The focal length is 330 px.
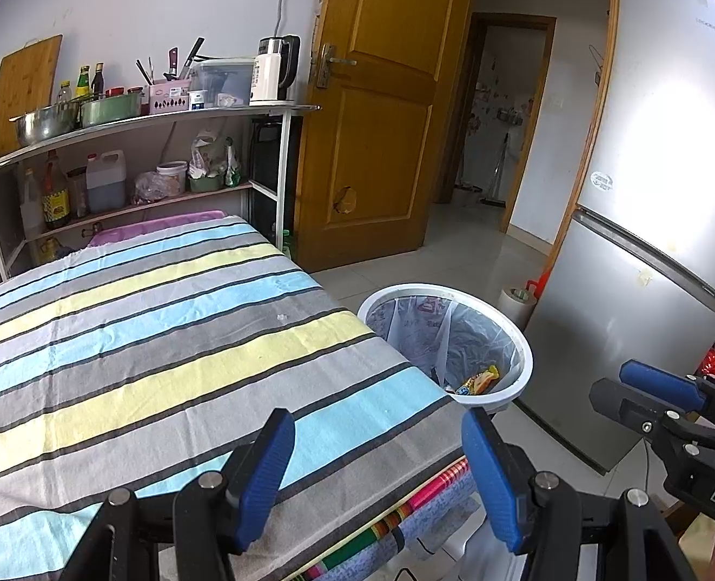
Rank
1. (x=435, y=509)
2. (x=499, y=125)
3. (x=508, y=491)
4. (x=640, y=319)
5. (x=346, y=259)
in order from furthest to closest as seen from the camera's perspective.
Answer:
(x=499, y=125) → (x=346, y=259) → (x=640, y=319) → (x=435, y=509) → (x=508, y=491)

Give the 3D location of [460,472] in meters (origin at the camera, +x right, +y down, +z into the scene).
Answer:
(0.072, 0.127, 0.201)

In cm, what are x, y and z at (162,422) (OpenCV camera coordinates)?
(-15.0, 9.4, 20.6)

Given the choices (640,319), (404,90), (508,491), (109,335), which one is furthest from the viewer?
(404,90)

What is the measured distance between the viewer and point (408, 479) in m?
0.192

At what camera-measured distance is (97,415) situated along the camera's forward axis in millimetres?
194

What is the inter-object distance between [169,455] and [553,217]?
2.672 m

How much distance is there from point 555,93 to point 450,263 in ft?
5.435

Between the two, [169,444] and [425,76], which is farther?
[425,76]

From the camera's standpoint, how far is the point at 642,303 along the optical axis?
0.552 metres

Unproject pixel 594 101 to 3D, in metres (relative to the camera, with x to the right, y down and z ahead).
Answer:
(1.627, -1.415, 1.630)

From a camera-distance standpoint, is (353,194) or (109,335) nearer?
(109,335)

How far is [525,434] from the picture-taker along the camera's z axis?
82.1cm

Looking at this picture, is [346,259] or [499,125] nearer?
[346,259]

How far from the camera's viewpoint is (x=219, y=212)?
3.702 feet

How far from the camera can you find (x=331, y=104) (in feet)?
3.676

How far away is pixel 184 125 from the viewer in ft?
3.641

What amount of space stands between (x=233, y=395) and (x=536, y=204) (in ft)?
8.654

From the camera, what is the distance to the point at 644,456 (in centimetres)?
71.6

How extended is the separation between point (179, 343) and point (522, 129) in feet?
13.135

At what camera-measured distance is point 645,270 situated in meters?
0.538

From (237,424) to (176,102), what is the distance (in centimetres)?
109.0

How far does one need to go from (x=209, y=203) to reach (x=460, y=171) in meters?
2.606
